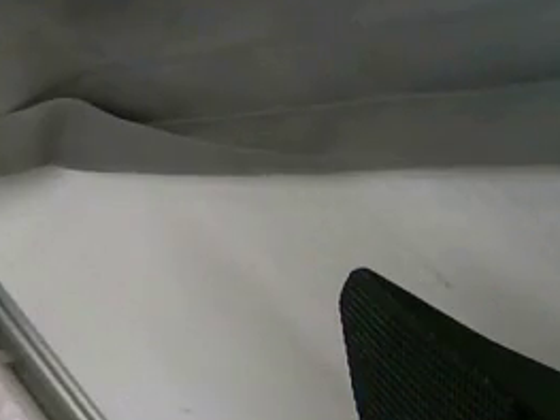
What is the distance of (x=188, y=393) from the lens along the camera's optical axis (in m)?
0.321

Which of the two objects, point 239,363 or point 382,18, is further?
point 239,363

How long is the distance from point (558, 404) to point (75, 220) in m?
0.264

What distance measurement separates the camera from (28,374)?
373 mm

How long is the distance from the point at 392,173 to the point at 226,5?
7.1cm

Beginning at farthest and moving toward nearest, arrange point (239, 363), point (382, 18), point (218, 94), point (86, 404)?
point (86, 404), point (239, 363), point (218, 94), point (382, 18)

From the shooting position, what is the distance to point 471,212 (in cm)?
24.9

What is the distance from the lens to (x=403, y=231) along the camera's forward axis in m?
0.261

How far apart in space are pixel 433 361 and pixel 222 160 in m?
0.172

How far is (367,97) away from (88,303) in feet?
0.513

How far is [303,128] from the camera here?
0.848 ft

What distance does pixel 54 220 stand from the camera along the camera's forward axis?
0.338 meters

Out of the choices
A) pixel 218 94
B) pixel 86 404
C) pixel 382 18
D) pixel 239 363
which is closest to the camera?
pixel 382 18

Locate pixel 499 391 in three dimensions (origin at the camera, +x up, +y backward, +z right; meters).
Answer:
(-0.020, -0.096, 0.023)

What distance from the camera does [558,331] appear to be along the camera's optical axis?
245mm

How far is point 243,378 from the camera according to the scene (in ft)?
1.003

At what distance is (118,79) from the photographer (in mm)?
276

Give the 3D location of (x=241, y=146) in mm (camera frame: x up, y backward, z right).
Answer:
(20, -265, -13)

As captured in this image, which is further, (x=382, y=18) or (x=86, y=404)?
(x=86, y=404)

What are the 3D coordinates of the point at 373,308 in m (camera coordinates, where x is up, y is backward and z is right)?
(-0.016, -0.140, 0.014)

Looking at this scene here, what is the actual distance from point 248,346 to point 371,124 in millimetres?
97

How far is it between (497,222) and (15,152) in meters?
0.167
